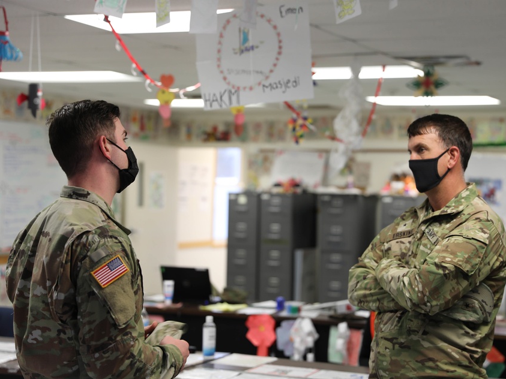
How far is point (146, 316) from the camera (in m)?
4.68
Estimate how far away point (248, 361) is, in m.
3.89
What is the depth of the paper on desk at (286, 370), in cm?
364.6
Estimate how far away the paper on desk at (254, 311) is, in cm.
544.5
